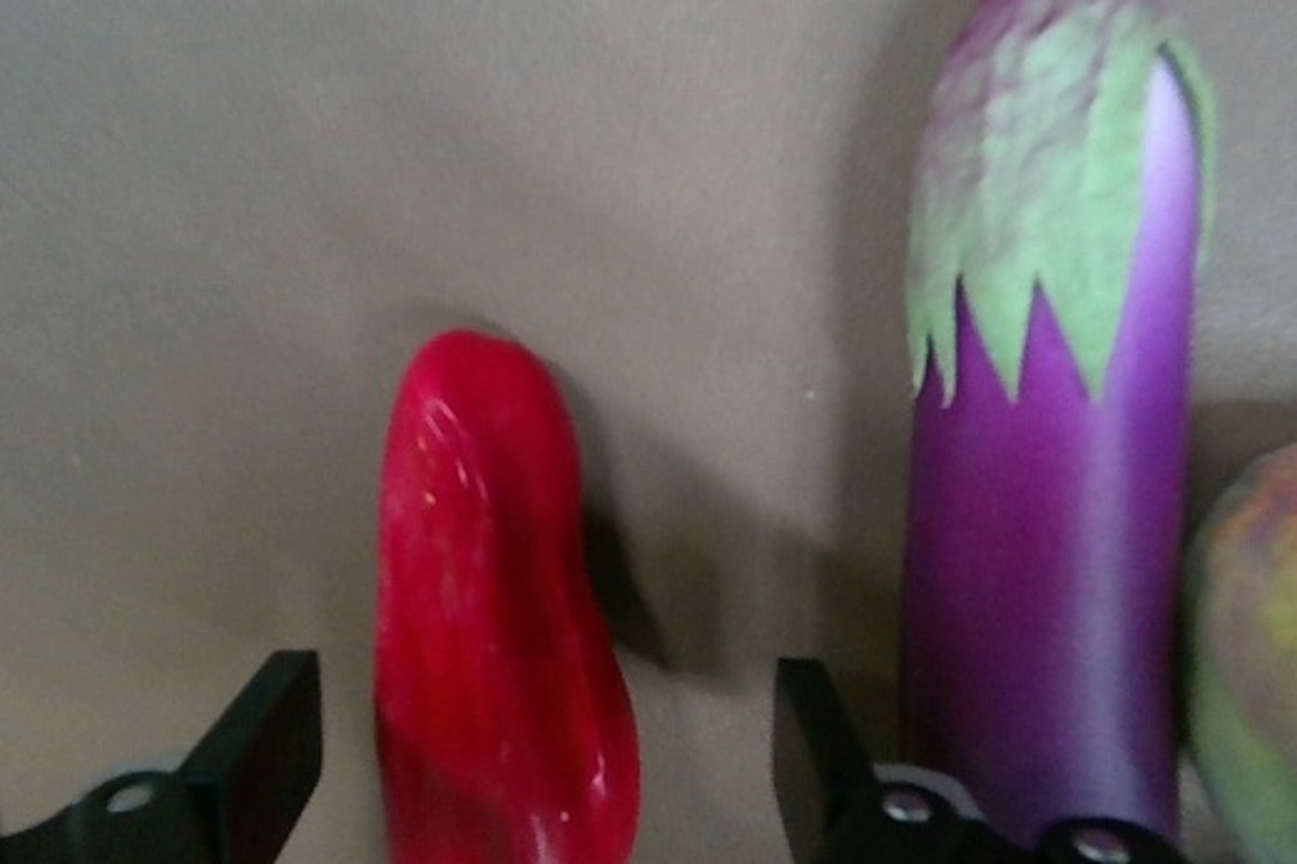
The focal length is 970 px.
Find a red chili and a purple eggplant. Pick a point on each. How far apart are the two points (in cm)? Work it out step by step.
Red chili: at (509, 740), depth ≈ 13.1 cm
Purple eggplant: at (1061, 205), depth ≈ 11.4 cm
Difference across the image ≈ 9.7 cm
Depth difference = 13.1 − 11.4 = 1.7 cm
Distance = √(difference across the image² + depth difference²) = √(9.7² + 1.7²) = 9.8 cm
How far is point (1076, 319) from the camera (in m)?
0.115
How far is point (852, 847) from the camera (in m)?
0.101
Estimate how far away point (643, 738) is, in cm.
16.4
